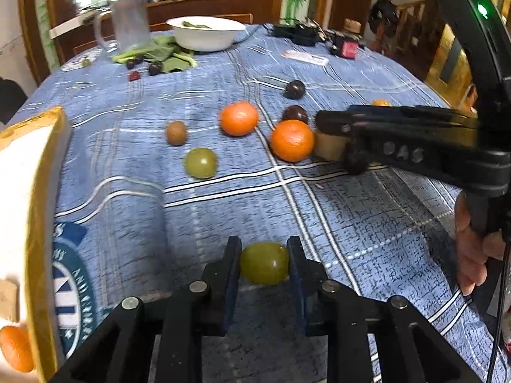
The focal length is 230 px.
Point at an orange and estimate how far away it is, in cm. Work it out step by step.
Pixel: (293, 137)
Edges: (274, 129), (310, 152)
Size in the image = sqrt((310 - 274)**2 + (152 - 129)**2) = 43 px
Physical size ~ 3.5 cm
Distance = focal length * physical size / size in the image = 230 * 3.5 / 43 = 18.7 cm
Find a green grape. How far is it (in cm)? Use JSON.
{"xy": [264, 260], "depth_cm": 10.6}
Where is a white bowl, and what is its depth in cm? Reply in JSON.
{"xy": [215, 39], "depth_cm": 33.2}
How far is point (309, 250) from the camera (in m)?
0.140
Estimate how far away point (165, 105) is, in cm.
21.8
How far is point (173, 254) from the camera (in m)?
0.131
